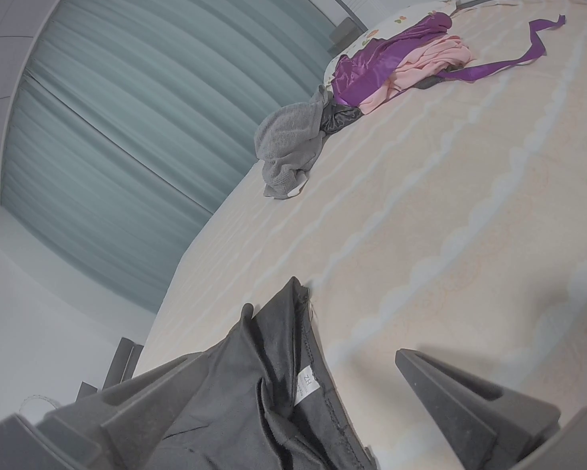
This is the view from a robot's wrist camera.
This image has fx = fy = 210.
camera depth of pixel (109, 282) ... 1803mm
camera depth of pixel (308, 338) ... 155mm
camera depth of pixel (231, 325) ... 267mm
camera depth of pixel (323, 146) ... 427mm
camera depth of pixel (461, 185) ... 129mm
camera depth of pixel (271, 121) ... 431mm
